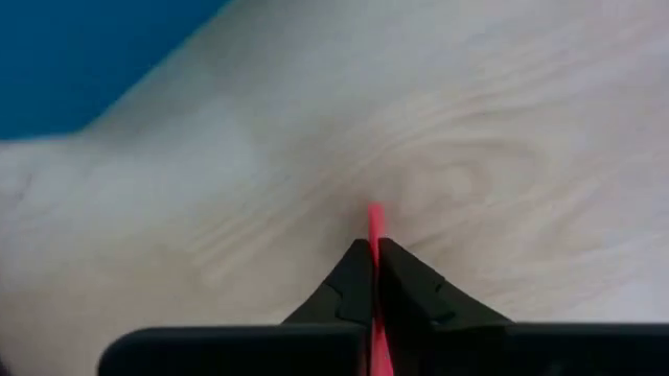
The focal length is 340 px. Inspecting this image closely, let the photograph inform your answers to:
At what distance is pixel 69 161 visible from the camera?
111mm

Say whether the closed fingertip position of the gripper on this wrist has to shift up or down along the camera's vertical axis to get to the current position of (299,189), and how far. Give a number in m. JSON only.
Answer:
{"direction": "up", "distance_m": 0.020}

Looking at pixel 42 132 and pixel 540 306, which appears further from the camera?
pixel 540 306

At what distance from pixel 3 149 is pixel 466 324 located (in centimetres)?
14.6

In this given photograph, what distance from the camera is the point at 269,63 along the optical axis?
109 mm

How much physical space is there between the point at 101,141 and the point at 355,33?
0.09 m

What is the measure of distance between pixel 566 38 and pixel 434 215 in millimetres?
73

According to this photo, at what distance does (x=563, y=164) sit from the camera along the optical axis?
0.12 meters

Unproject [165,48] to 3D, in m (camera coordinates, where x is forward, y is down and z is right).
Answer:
(0.104, -0.044, -0.053)

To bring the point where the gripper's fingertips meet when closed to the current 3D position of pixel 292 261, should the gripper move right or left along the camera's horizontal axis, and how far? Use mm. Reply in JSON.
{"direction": "left", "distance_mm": 26}

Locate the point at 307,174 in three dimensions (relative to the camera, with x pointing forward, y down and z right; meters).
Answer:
(0.114, -0.006, -0.010)

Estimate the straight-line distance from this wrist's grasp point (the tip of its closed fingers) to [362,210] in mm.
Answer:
14

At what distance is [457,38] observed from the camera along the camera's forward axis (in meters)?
0.11

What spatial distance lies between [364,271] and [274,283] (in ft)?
0.16

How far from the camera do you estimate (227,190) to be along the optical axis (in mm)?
114

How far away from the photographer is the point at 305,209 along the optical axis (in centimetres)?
11.5

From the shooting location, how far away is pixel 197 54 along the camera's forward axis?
0.353 feet

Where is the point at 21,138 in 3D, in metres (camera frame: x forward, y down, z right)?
(0.099, -0.016, -0.094)

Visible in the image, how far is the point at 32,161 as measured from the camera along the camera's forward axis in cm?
11.1

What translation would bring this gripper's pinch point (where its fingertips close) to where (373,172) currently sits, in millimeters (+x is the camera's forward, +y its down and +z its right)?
(5, -25, 2)

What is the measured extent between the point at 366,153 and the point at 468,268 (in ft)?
0.18

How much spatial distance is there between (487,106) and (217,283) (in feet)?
0.36

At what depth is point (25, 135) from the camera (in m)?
0.10
